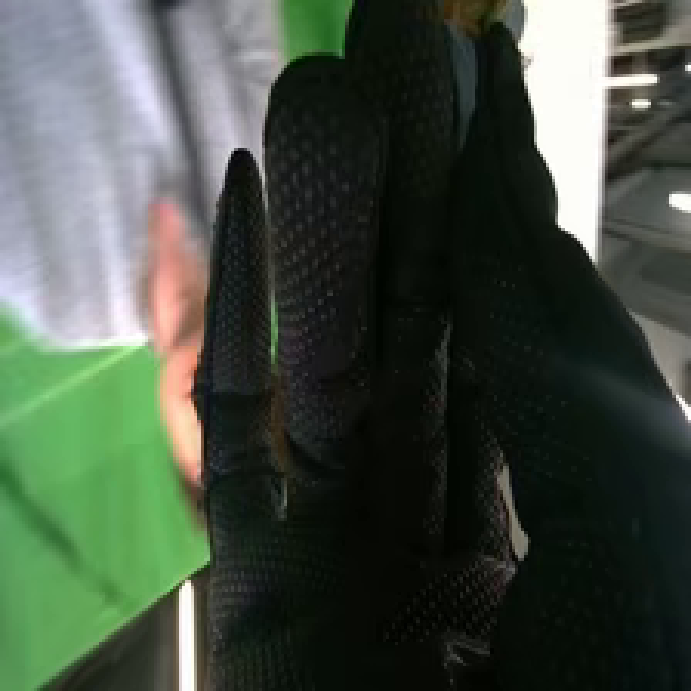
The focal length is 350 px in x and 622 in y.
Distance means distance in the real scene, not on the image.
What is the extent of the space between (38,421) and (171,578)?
536 millimetres

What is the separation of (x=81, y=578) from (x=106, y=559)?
0.252 ft

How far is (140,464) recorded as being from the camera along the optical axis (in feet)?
3.965

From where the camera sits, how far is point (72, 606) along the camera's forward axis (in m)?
1.191

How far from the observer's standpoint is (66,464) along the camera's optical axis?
1.098m

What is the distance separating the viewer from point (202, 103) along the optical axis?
0.549m

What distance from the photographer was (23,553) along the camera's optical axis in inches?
42.88

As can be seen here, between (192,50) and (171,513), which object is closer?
(192,50)

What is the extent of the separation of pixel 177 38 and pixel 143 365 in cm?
82.2

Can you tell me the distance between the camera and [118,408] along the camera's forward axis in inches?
44.95

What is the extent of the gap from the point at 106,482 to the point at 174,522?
0.784ft

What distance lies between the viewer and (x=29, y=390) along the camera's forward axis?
100.5 cm

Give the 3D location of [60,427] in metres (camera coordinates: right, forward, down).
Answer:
(-0.893, 1.068, 0.147)

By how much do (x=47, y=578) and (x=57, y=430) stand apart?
308 millimetres

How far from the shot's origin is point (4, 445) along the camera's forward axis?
100.0 cm

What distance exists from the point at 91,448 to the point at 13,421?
0.191 metres

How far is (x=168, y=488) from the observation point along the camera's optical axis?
1.268 meters

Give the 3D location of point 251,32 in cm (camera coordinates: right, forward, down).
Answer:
(-16.2, 57.7, -29.1)

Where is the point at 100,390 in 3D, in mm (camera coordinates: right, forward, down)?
(-796, 1105, 85)
